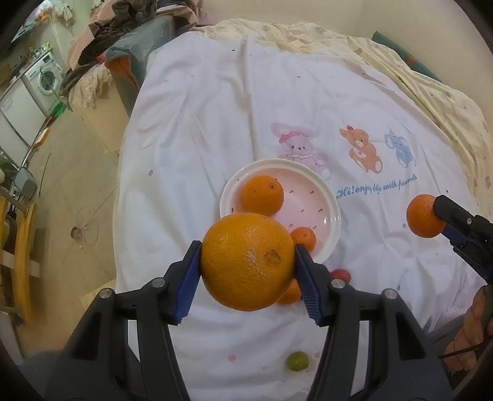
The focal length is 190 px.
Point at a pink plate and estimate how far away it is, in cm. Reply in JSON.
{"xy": [310, 204], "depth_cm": 32.6}
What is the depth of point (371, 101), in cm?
47.9
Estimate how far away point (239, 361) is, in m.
0.185
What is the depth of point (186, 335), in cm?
19.5
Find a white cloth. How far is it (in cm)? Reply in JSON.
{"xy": [218, 106], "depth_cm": 39.5}
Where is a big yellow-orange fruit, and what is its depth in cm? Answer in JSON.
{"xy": [247, 259], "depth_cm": 9.2}
